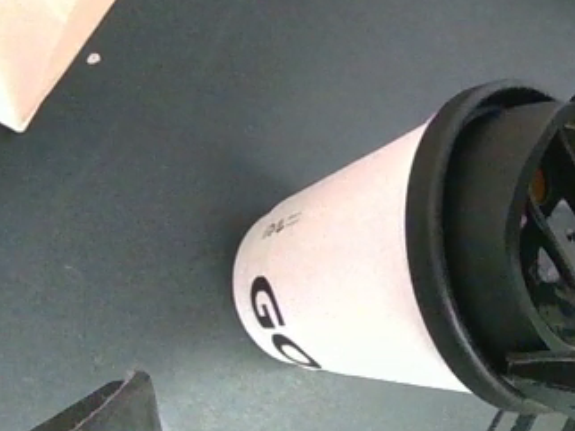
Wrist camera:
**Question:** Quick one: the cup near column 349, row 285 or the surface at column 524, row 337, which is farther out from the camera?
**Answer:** The cup near column 349, row 285.

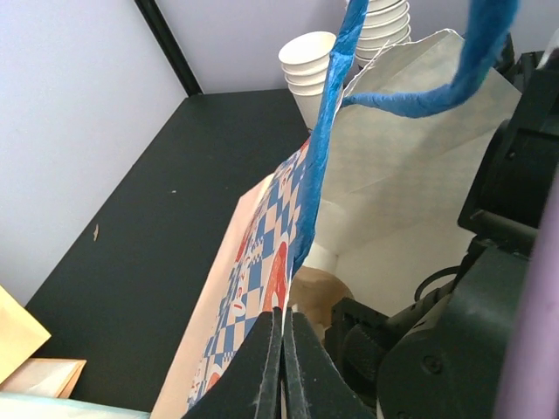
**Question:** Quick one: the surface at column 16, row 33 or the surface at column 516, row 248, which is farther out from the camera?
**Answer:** The surface at column 16, row 33.

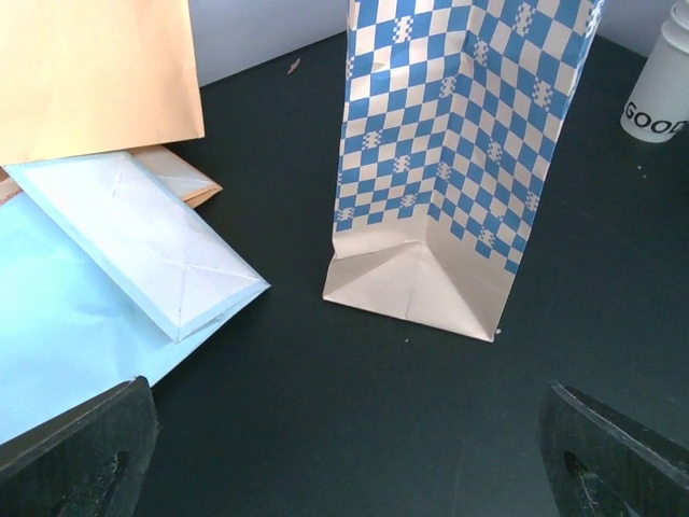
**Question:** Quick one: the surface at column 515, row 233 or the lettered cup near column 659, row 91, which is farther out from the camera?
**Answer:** The lettered cup near column 659, row 91.

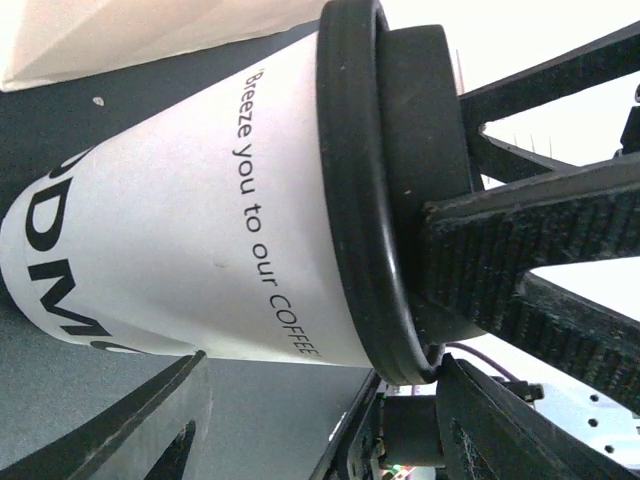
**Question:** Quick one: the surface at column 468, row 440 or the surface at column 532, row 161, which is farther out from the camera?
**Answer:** The surface at column 532, row 161.

